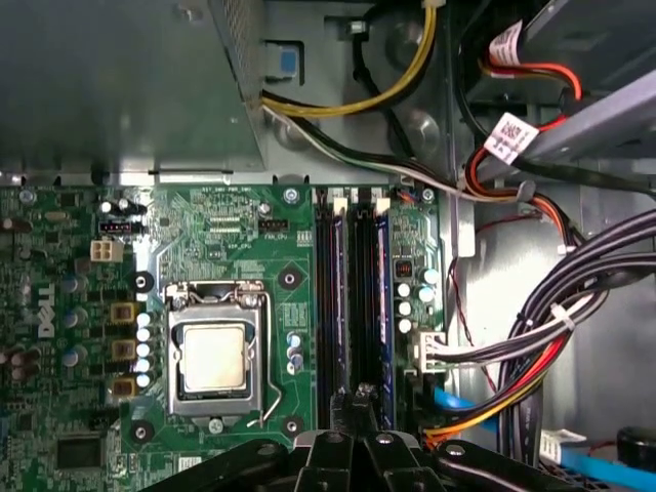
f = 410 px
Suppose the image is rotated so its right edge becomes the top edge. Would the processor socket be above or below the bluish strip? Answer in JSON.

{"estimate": "below"}

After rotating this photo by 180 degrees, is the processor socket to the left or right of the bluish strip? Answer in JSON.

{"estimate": "right"}

